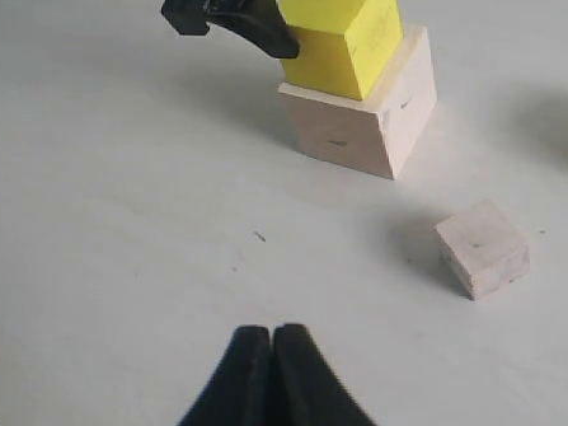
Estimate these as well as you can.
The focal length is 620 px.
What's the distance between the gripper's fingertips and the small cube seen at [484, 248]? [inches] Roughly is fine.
11 inches

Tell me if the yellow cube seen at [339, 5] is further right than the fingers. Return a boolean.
True

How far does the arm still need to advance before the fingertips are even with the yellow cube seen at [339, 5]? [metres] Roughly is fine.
0.30 metres

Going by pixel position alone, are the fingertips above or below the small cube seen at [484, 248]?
Below

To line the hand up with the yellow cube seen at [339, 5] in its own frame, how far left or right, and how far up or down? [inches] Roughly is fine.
Right: 2 inches and up: 2 inches

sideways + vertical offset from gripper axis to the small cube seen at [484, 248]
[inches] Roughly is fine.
Right: 5 inches and down: 3 inches

